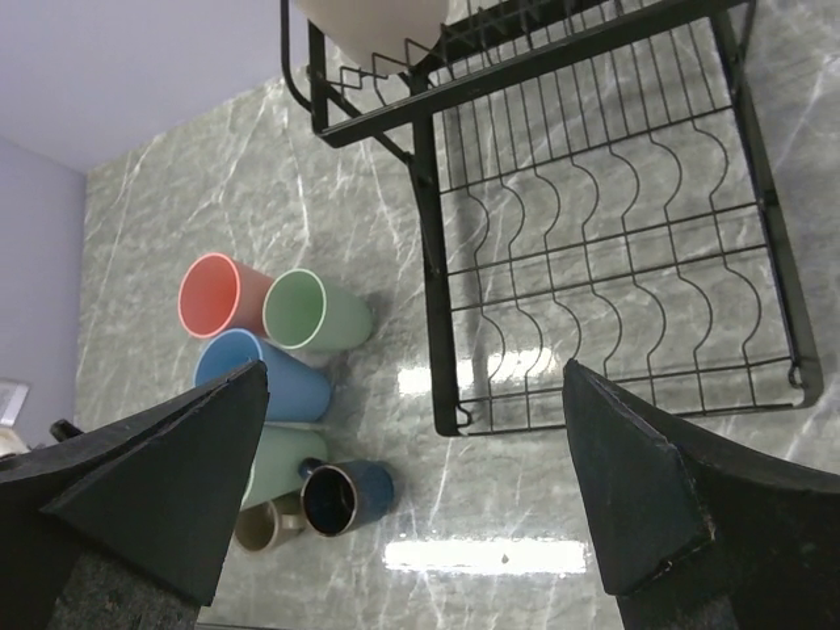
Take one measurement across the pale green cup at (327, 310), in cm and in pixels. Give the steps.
Actual size ≈ 11.1 cm
Opposite edges: (263, 308), (370, 312)
Apparent size = √((370 − 263)² + (312 − 308)²) = 107 px
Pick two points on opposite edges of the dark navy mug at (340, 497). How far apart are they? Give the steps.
Actual size ≈ 9.3 cm
Opposite edges: (301, 497), (394, 497)
Apparent size = 394 − 301 = 93 px
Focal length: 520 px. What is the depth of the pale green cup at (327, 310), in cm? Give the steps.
Depth = focal length × actual size / apparent size = 520 × 11.1 / 107 = 53.9 cm
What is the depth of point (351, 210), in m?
0.622
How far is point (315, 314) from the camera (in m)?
0.551
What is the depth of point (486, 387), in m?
0.509
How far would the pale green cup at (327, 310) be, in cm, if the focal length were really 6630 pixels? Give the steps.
Depth = focal length × actual size / apparent size = 6630 × 11.1 / 107 = 687.8 cm
